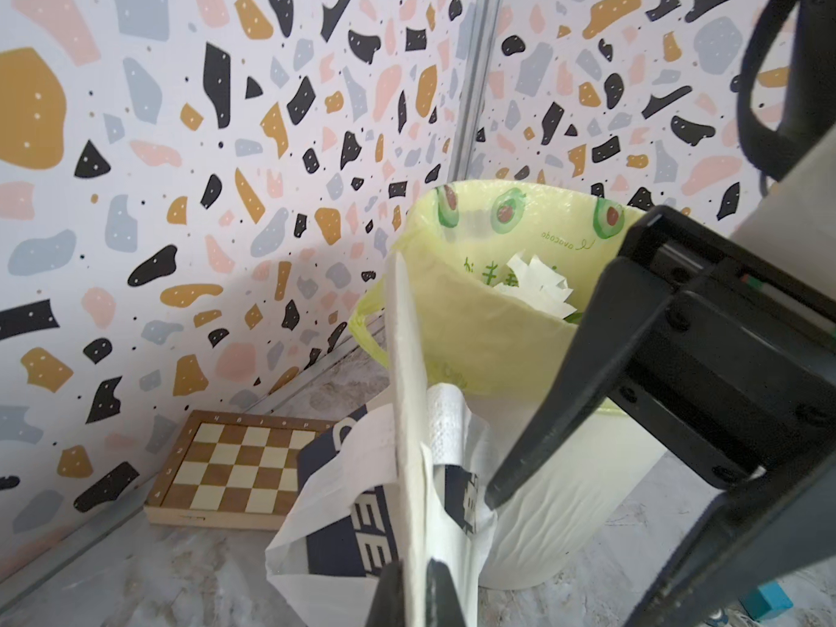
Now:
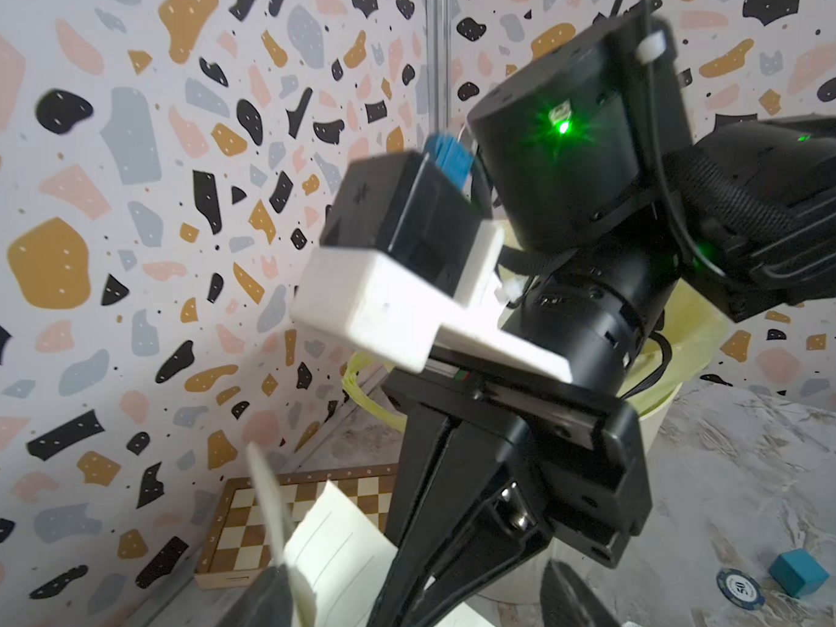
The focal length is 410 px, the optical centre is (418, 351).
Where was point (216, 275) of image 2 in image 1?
[214, 177]
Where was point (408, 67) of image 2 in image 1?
[457, 0]
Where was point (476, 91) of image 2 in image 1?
[522, 47]
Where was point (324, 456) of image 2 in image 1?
[301, 404]
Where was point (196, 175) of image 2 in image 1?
[209, 49]
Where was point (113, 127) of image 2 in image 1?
out of view
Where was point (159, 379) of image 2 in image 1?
[133, 282]
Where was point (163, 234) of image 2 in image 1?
[161, 110]
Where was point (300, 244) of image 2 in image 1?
[312, 168]
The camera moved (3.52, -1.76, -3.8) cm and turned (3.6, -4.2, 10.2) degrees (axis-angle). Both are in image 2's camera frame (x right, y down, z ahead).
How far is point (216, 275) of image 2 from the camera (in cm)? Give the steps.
Same point in image 1: (214, 177)
Lens distortion: small, but non-square pixels can throw off triangulation
Estimated depth ~ 45.4 cm
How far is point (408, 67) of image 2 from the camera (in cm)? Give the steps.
Same point in image 1: (457, 0)
Lens distortion: small, but non-square pixels can throw off triangulation
Estimated depth ~ 66.4 cm
